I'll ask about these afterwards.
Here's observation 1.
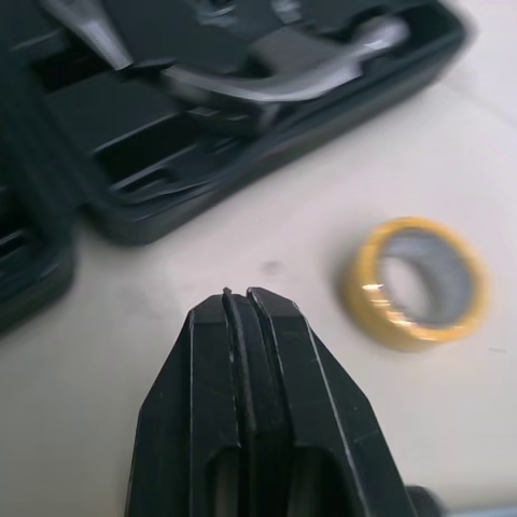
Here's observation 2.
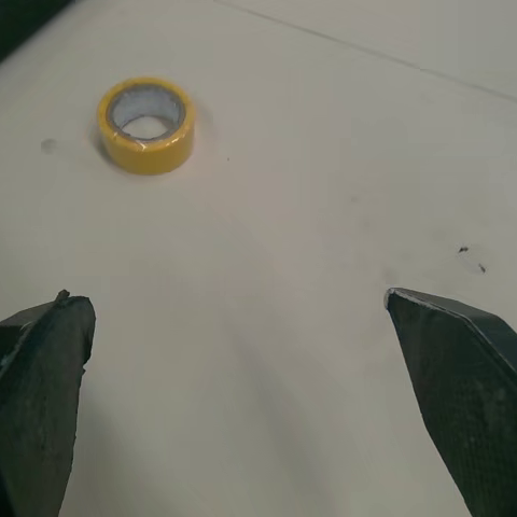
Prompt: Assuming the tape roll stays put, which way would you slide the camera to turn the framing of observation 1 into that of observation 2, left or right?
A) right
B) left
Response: A

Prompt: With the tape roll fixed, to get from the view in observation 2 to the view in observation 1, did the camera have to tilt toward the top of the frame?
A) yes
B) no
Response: A

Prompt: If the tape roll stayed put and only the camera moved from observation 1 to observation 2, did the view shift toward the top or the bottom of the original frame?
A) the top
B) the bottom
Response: B

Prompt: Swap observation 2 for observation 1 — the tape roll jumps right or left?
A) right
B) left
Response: A

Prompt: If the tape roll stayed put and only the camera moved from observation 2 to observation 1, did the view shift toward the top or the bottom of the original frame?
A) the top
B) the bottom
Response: A

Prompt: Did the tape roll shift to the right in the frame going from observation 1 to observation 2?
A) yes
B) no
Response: B

